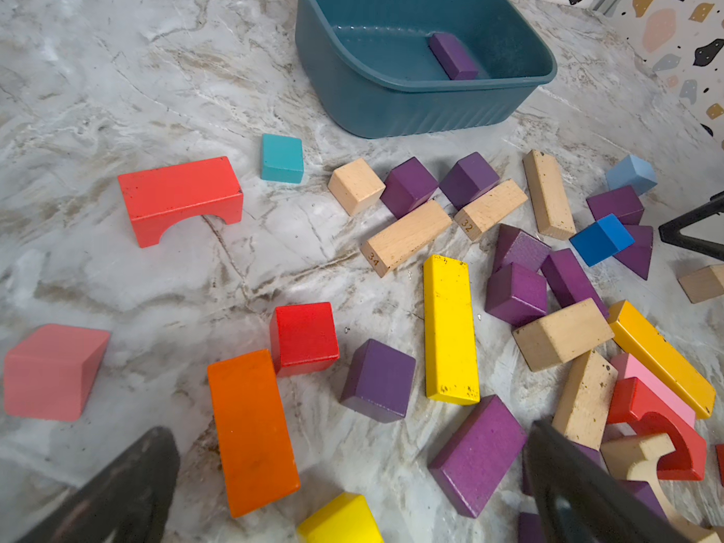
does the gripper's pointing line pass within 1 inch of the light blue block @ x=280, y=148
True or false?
false
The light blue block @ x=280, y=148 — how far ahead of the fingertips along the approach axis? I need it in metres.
0.180 metres
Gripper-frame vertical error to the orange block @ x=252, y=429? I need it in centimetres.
5.0 centimetres down
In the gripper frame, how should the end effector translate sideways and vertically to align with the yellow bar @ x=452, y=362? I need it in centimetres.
6.0 centimetres to the right, then 7.0 centimetres down
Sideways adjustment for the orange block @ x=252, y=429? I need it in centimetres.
4.4 centimetres to the left
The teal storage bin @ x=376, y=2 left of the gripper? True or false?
false
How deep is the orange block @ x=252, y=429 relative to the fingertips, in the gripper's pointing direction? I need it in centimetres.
3.9 centimetres
